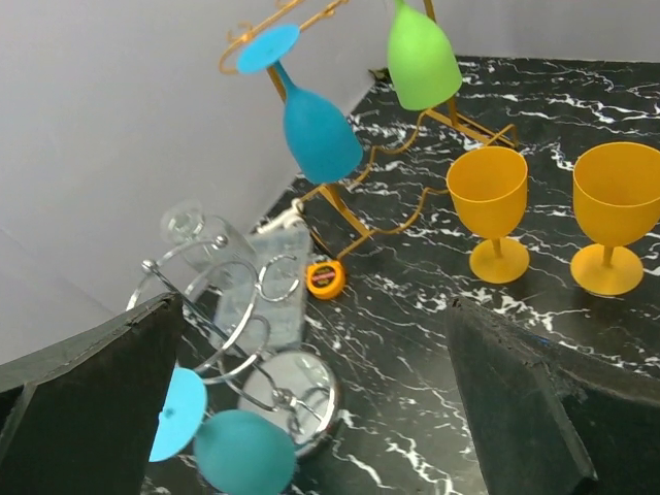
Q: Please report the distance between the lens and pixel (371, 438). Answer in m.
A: Roughly 0.52 metres.
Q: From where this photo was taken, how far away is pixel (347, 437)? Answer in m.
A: Roughly 0.54 metres.
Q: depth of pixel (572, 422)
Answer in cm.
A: Roughly 8 centimetres.
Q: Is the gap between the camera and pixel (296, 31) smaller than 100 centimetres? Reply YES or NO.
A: YES.
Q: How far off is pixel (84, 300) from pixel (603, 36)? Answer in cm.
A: Roughly 91 centimetres.
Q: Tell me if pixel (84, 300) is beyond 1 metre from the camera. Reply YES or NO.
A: NO.
